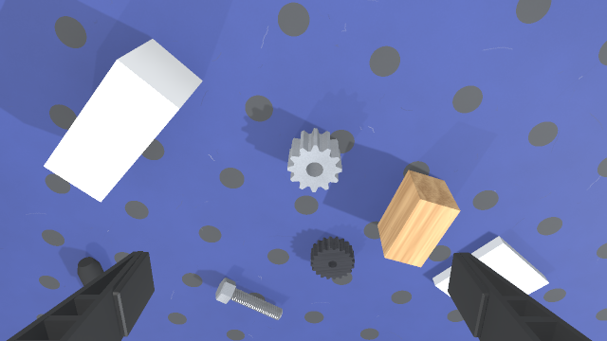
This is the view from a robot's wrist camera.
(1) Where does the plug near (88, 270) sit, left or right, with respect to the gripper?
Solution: left
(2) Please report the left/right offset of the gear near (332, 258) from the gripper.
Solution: right: 2.1 cm
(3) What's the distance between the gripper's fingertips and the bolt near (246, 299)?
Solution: 18.5 cm
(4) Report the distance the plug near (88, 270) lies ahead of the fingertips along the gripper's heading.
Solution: 12.9 cm
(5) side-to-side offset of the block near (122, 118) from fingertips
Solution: left: 8.4 cm
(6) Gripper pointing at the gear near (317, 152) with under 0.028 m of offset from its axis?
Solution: yes
